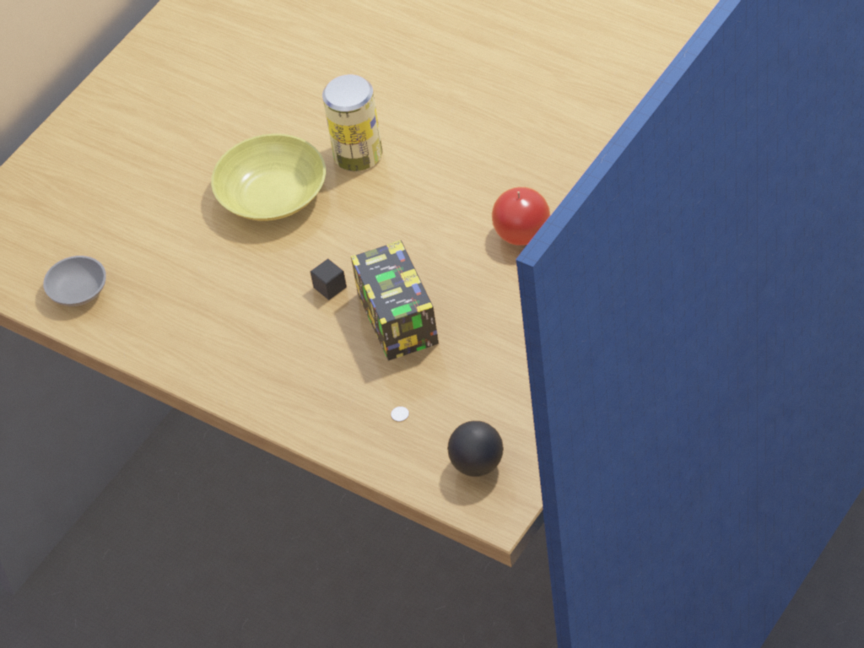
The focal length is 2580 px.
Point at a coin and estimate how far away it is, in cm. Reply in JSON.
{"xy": [400, 413], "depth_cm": 313.6}
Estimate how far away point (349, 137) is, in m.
3.351
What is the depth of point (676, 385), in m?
3.019
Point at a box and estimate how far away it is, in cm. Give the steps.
Position in the image: (395, 299)
Opposite edges: (372, 250), (418, 350)
Apparent size = sqrt((418 - 372)^2 + (350 - 250)^2) = 110 px
Real size ≈ 13.8 cm
Depth = focal length * real size / apparent size = 2580 * 13.8 / 110 = 323.7 cm
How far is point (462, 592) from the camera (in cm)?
388.7
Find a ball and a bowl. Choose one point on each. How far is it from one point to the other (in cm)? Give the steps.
Ball: pixel (475, 448), depth ≈ 301.8 cm
Bowl: pixel (75, 280), depth ≈ 332.5 cm
Gap in the image plane ≈ 54.9 cm
Depth gap = 332.5 - 301.8 = 30.7 cm
Distance = sqrt(gap in the image plane^2 + depth gap^2) = sqrt(54.9^2 + 30.7^2) = 62.9 cm
